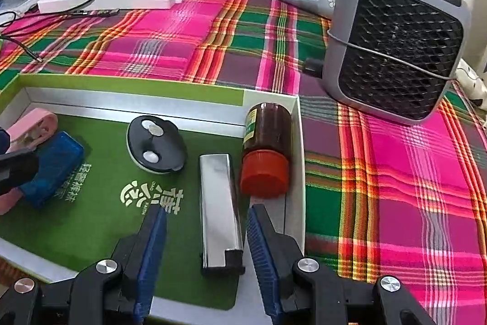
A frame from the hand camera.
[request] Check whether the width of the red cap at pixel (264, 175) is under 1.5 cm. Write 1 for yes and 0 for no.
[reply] 0
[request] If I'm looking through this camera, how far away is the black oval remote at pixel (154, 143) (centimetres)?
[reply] 17.4 cm or so.
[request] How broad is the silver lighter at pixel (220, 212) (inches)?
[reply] About 0.8 in across.
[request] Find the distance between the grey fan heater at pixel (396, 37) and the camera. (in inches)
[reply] Roughly 6.2 in.
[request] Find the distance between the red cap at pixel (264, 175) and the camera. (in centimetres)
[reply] Roughly 15.0 cm.
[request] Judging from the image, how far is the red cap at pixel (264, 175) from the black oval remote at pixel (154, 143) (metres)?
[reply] That's roughly 0.071 m.
